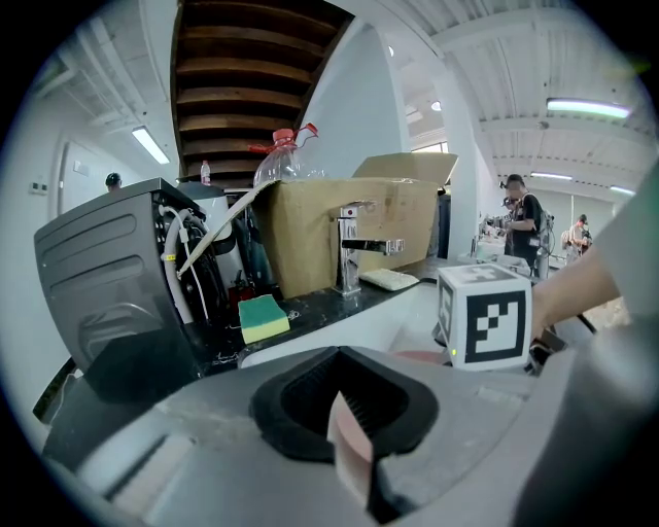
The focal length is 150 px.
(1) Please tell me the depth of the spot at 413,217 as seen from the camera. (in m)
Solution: 0.438 meters
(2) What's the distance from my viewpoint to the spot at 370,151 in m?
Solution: 0.848 meters
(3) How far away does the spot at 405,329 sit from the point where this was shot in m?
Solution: 0.344 meters
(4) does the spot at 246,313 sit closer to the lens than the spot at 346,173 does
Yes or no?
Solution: yes
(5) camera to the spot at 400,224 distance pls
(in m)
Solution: 0.417 meters
